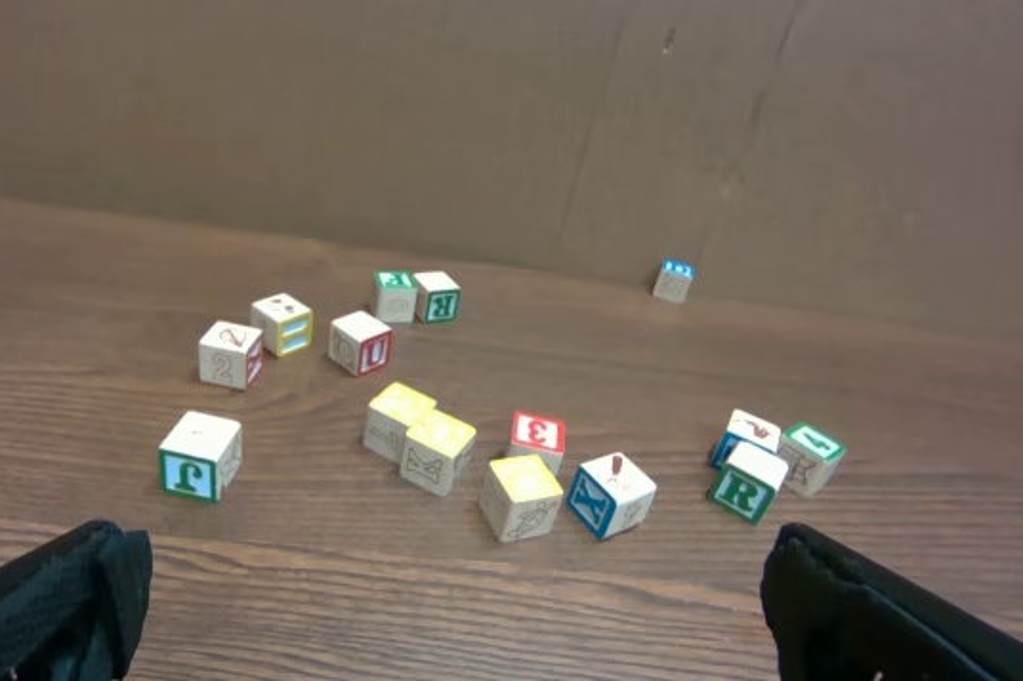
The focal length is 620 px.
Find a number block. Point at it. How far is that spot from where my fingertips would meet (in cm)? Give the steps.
Where the fingertips would meet: pixel (426, 558), depth ~ 9.5 cm
Number block: pixel (199, 449), depth ~ 30.0 cm
Forward = object depth - fingertip depth = 30.0 - 9.5 = 20.5 cm
Right of the fingertips ~ -11.2 cm
Down from the fingertips ~ 2.0 cm
Total distance = sqrt(forward**2 + right**2 + down**2) = sqrt(20.5**2 + (-11.2)**2 + 2.0**2) = 23.4 cm
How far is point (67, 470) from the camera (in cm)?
31.4
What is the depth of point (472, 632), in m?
0.272
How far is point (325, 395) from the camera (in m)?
0.400
